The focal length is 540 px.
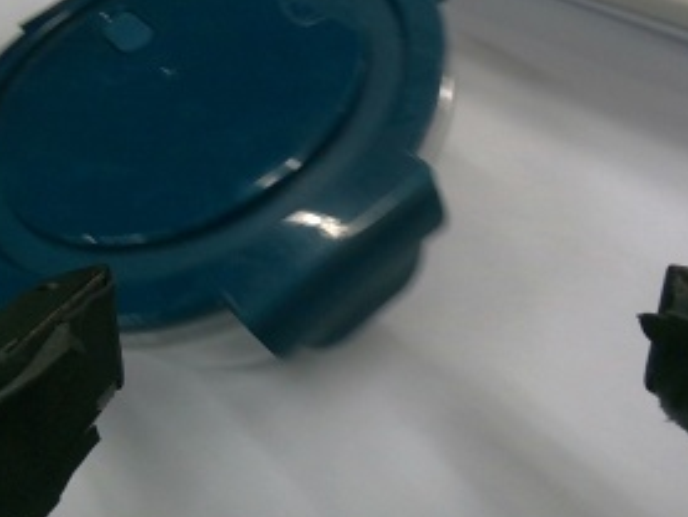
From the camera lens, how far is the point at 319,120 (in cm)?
12.6

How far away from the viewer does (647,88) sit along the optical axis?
196 mm

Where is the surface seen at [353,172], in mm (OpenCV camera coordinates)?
(2, -19, 118)

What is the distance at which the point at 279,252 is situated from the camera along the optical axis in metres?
0.111

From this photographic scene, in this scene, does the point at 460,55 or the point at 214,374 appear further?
the point at 460,55

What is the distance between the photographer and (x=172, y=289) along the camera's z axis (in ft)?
0.367

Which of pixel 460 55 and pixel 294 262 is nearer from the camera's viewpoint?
pixel 294 262

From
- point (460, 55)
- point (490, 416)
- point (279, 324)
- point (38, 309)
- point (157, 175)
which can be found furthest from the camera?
point (460, 55)

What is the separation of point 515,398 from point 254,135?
100 mm

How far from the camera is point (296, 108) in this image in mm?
130

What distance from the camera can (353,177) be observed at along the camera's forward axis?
117 millimetres

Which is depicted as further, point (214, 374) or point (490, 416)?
point (214, 374)

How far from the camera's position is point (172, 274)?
11.4cm

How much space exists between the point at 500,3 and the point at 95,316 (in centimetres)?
22.5

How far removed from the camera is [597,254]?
0.168 metres

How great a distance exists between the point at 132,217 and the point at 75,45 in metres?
0.075

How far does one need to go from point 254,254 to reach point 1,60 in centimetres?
12.0

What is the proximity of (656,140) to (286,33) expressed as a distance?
130mm

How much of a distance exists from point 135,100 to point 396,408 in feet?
0.370

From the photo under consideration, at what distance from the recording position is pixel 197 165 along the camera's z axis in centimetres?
12.7

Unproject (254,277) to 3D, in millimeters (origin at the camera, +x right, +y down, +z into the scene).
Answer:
(-18, 4, 109)

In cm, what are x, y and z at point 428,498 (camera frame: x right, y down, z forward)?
(2.2, 6.3, 14.3)

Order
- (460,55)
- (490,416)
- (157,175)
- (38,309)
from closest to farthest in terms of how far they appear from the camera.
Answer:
(38,309), (157,175), (490,416), (460,55)
